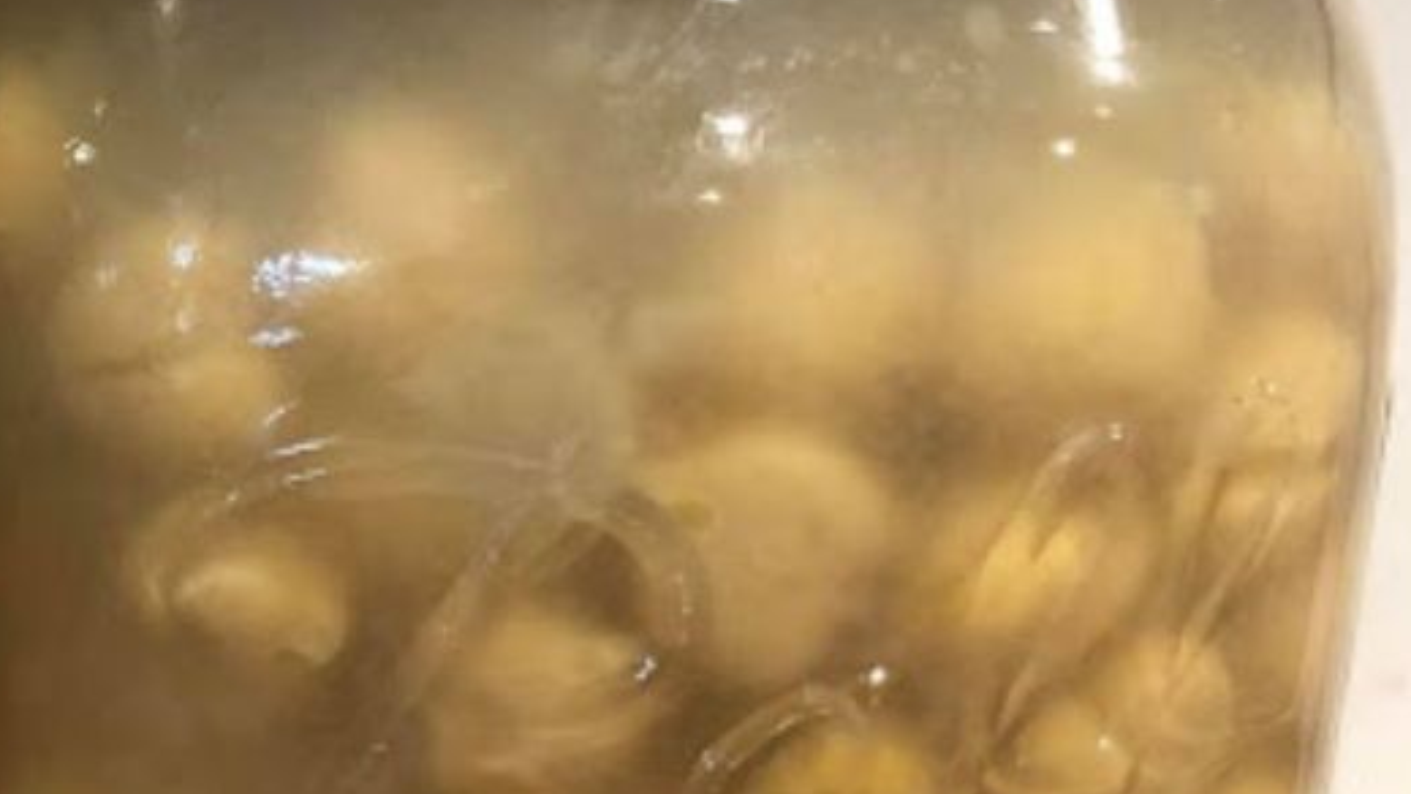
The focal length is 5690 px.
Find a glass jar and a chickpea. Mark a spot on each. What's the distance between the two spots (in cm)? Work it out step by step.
Glass jar: at (607, 504), depth ≈ 28.9 cm
Chickpea: at (800, 295), depth ≈ 28.5 cm
Difference across the image ≈ 1.4 cm
Depth difference = 28.9 - 28.5 = 0.4 cm
Distance = sqrt(difference across the image^2 + depth difference^2) = sqrt(1.4^2 + 0.4^2) = 1.5 cm
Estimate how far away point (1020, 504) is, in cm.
28.9
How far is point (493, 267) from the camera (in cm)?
28.8
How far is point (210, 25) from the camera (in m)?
0.297
